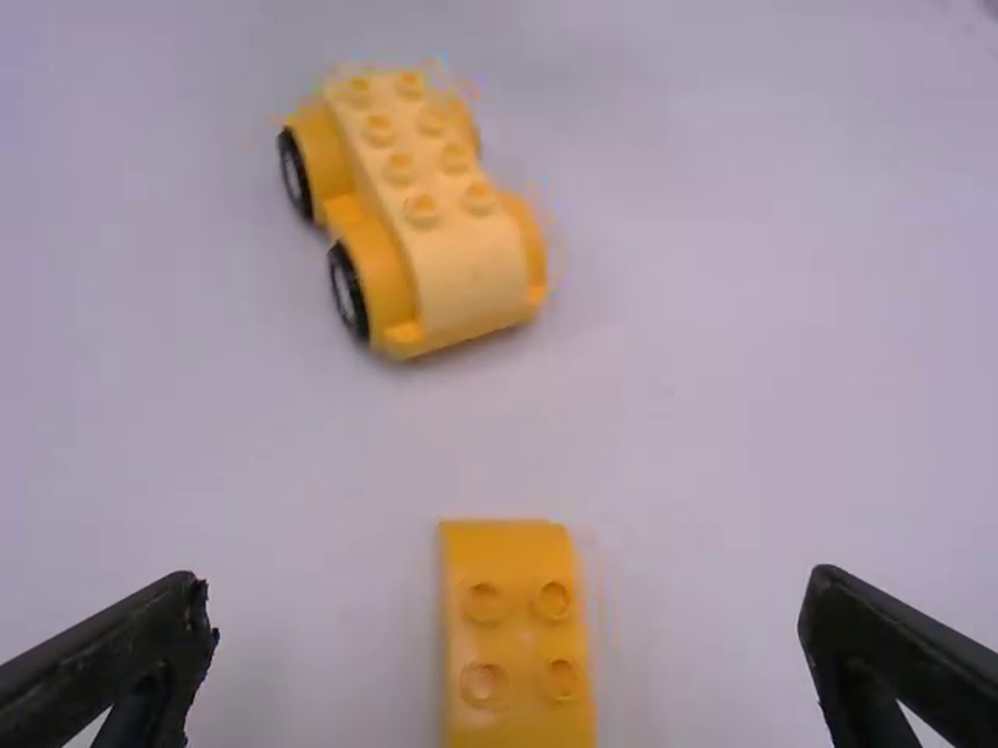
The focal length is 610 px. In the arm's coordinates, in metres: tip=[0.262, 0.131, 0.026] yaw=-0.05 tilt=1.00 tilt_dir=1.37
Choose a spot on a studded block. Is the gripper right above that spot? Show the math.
Studded block: at (518, 638)
Going straight down, the gripper lands at: (462, 641)
Offset right in the image: about 0.012 m
Offset up in the image: about 0.001 m
Image right, in the arm's axes = (cos(yaw), sin(yaw)) = (cos(-0.05), sin(-0.05)) = (0.999, -0.050)
Image up, in the arm's axes = (-sin(yaw), cos(yaw)) = (0.050, 0.999)
Move = offset right * image right + offset up * image up = 0.012 * (0.999, -0.050) + 0.001 * (0.050, 0.999) = (0.012, 0.000) m
Target = tip + move = (0.262, 0.131) + (0.012, 0.000) = (0.274, 0.131) m
Distance to move = sqrt(0.012^2 + 0.000^2) = 0.012 m
Lined up (within 0.02 m)? 0.012 < 0.02, so yes
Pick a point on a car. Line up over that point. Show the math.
Car: at (414, 211)
Going straight down, the gripper lands at: (462, 641)
Offset right in the image: about -0.018 m
Offset up in the image: about 0.100 m
Image right, in the arm's axes = (cos(yaw), sin(yaw)) = (cos(-0.05), sin(-0.05)) = (0.999, -0.050)
Image up, in the arm's axes = (-sin(yaw), cos(yaw)) = (0.050, 0.999)
Move = offset right * image right + offset up * image up = -0.018 * (0.999, -0.050) + 0.100 * (0.050, 0.999) = (-0.013, 0.101) m
Target = tip + move = (0.262, 0.131) + (-0.013, 0.101) = (0.249, 0.232) m
Distance to move = sqrt((-0.013)^2 + 0.101^2) = 0.102 m
Lined up before moving (within 0.02 m)? 0.102 >= 0.02, so no
